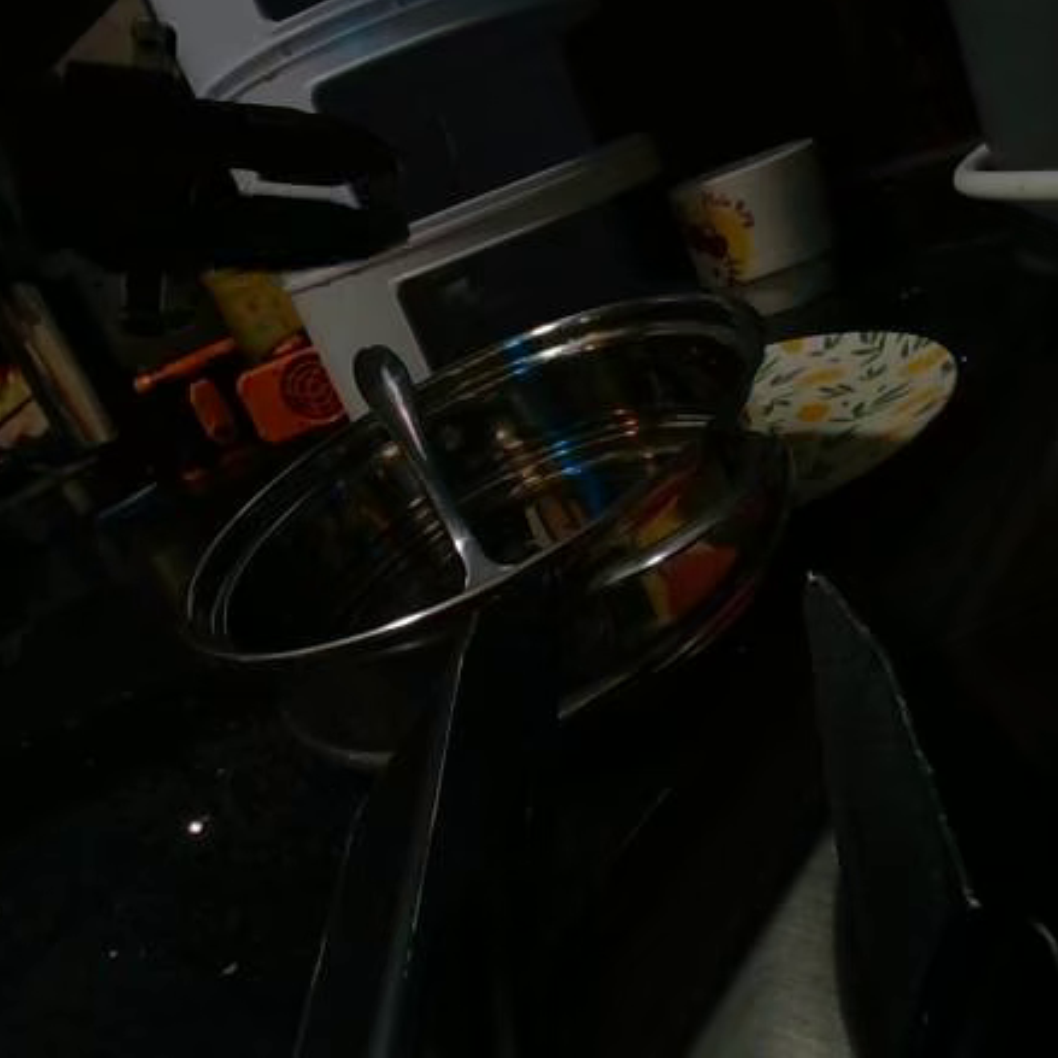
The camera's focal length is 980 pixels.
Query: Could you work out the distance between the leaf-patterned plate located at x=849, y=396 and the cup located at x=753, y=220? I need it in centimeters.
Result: The real-world distance between the leaf-patterned plate located at x=849, y=396 and the cup located at x=753, y=220 is approximately 17.9 cm.
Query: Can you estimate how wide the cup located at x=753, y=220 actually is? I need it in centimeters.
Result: For the cup located at x=753, y=220, the width is 7.8 cm.
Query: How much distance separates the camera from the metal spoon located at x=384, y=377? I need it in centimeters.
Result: The distance from the camera to the metal spoon located at x=384, y=377 comes out to 24.5 cm.
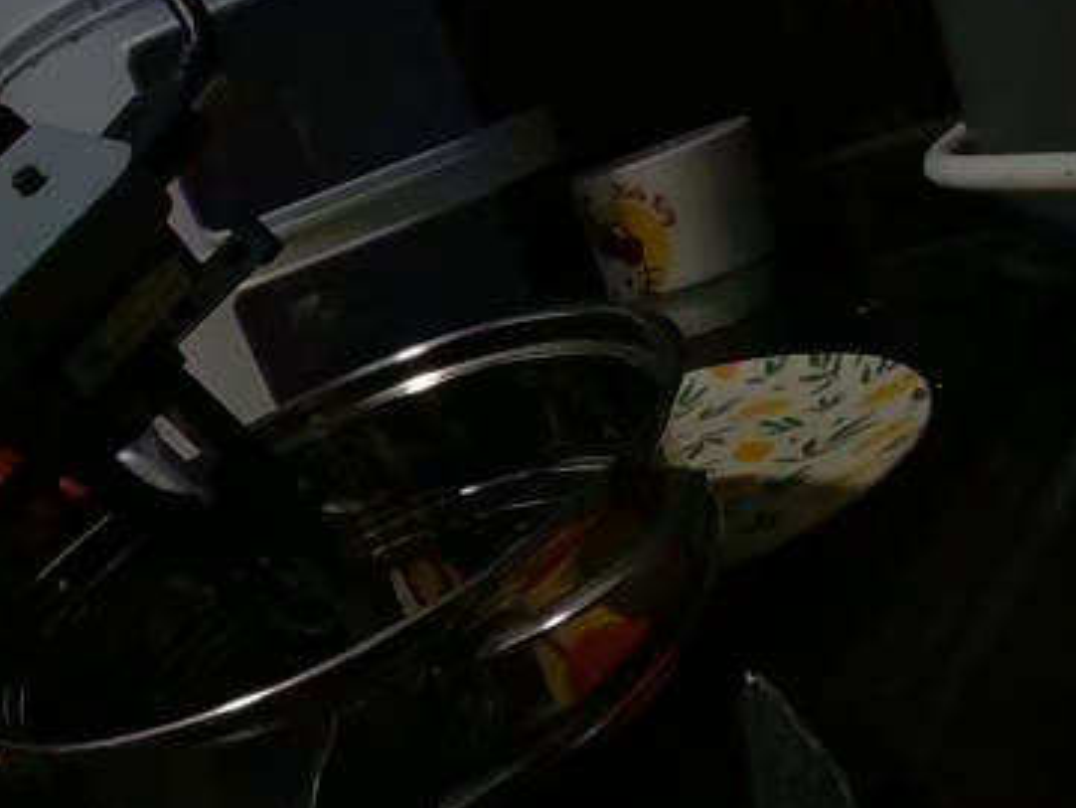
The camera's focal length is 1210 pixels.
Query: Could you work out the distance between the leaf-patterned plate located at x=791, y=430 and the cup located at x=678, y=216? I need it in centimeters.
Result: The real-world distance between the leaf-patterned plate located at x=791, y=430 and the cup located at x=678, y=216 is approximately 17.1 cm.
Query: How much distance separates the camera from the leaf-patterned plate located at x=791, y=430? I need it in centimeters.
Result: The distance from the camera to the leaf-patterned plate located at x=791, y=430 comes out to 37.8 cm.
